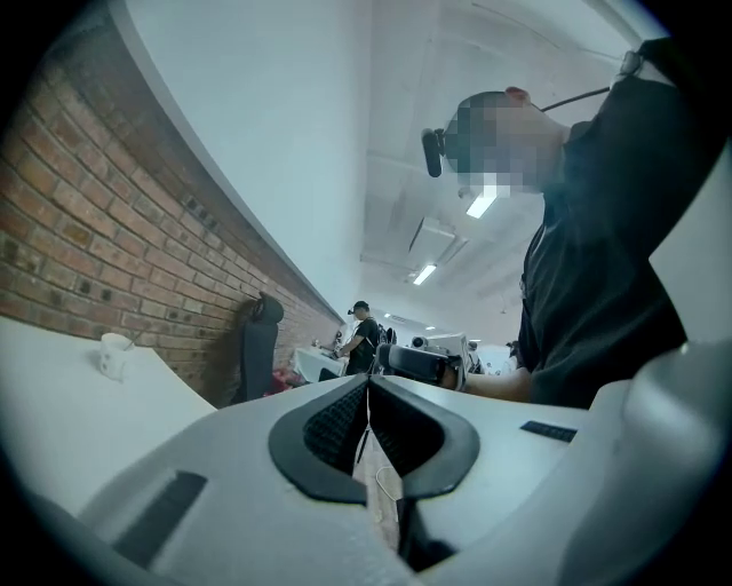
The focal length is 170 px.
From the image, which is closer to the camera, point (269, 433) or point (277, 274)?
point (269, 433)

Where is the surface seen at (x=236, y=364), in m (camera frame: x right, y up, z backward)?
(-0.854, -0.483, -0.925)

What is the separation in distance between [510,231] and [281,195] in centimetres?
330.7

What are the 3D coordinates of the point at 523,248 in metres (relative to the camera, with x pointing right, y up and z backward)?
(2.940, 0.791, -2.546)

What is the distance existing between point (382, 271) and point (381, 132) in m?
3.43

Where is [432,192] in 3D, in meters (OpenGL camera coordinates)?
(0.933, 1.385, -2.160)

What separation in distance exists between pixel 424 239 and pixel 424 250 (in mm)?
289

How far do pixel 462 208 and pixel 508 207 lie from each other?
2.320 ft

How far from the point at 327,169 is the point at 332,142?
0.21 meters

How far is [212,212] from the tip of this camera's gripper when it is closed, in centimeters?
87.7

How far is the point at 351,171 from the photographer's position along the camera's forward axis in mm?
1613

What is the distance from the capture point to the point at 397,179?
2128 mm

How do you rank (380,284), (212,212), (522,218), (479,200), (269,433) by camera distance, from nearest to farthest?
(269,433), (212,212), (479,200), (522,218), (380,284)

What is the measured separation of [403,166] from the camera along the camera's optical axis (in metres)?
1.91

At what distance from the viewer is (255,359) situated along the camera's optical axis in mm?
826

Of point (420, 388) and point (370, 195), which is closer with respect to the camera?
point (420, 388)

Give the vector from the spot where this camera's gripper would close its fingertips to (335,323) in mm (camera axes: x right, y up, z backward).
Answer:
(-732, -705, -3849)

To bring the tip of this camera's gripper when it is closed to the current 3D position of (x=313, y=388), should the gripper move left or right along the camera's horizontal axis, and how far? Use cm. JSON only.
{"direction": "left", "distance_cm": 3.8}

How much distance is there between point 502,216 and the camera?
2.15 metres

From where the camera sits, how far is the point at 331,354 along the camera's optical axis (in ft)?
7.09

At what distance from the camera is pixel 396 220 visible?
9.543 ft

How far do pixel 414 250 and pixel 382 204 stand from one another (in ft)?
3.20

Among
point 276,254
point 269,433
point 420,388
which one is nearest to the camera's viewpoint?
point 269,433

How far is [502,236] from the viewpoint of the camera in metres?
2.50

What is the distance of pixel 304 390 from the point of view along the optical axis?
0.281 feet

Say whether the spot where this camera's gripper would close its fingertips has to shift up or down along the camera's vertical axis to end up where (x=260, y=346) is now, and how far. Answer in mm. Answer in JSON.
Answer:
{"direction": "down", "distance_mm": 271}
